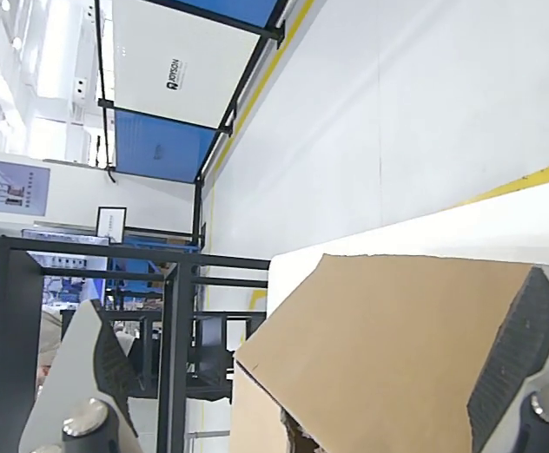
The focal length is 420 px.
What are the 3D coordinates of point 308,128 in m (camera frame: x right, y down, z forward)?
(0.171, -0.501, 2.301)

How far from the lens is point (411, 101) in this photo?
1.476 meters

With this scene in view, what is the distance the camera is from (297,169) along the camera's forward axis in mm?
2383

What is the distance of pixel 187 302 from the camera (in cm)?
92.7

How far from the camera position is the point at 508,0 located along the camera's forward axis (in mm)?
1098

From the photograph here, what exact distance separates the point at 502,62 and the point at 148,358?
1.685 m

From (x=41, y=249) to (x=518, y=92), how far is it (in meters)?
1.144

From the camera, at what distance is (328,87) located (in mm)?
2111

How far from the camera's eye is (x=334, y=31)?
2.121m

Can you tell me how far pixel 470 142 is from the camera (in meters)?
1.179

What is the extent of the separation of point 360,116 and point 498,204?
1587mm

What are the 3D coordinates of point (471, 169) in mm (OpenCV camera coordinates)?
(557, -154, 1166)

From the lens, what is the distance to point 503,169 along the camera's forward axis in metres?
1.058

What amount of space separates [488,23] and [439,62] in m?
0.208

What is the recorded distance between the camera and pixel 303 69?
242.7 cm

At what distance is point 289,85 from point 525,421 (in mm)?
2681

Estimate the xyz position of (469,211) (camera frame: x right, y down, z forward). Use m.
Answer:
(0.152, -0.009, 0.320)
